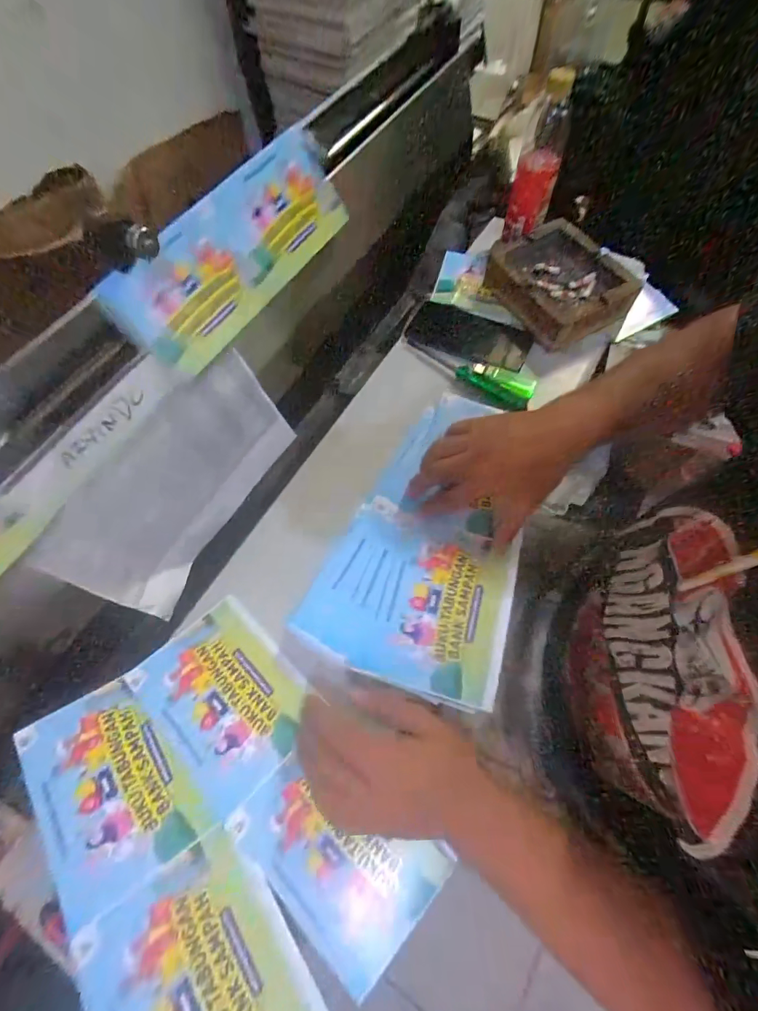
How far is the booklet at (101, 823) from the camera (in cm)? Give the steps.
Opposite edges: (50, 713), (142, 886)
Physical size parallel to the image plane ≈ 15.9 cm
Size in pixels = √((142 − 50)² + (886 − 713)²) = 196 px
Focal length ≈ 430 px
Depth = focal length × physical size ÷ size in pixels = 430 × 15.9 ÷ 196 = 34.9 cm
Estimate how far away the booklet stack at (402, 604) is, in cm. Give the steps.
Opposite edges: (291, 616), (500, 668)
Physical size parallel to the image plane ≈ 20.6 cm
Size in pixels = √((500 − 291)² + (668 − 616)²) = 215 px
Depth = focal length × physical size ÷ size in pixels = 430 × 20.6 ÷ 215 = 41.2 cm
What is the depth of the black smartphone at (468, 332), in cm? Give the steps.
Opposite edges: (411, 320), (527, 356)
Physical size parallel to the image plane ≈ 16.3 cm
Size in pixels = √((527 − 411)² + (356 − 320)²) = 121 px
Depth = focal length × physical size ÷ size in pixels = 430 × 16.3 ÷ 121 = 57.9 cm
